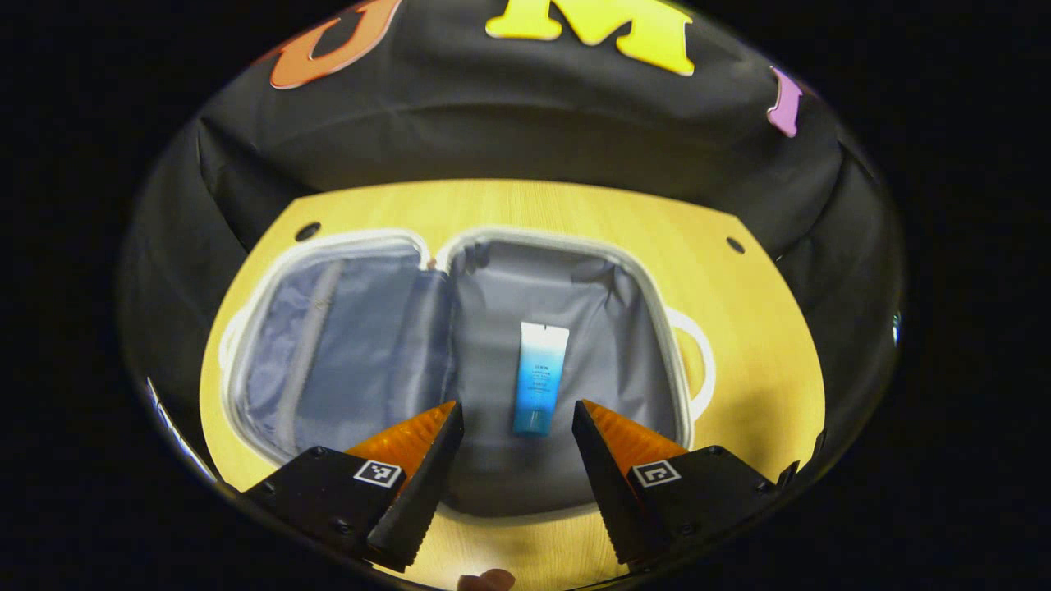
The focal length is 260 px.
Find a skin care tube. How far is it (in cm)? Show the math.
Position in the image: (545, 339)
Opposite edges: (518, 378), (559, 381)
Span in pixels = √((559 - 518)² + (381 - 378)²) = 41 px
True span ≈ 3.5 cm
Distance from the camera = focal length · true span / span in pixels = 260 · 3.5 / 41 = 22.2 cm
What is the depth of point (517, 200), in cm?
39.8
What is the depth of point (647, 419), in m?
0.189
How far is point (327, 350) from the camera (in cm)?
18.2
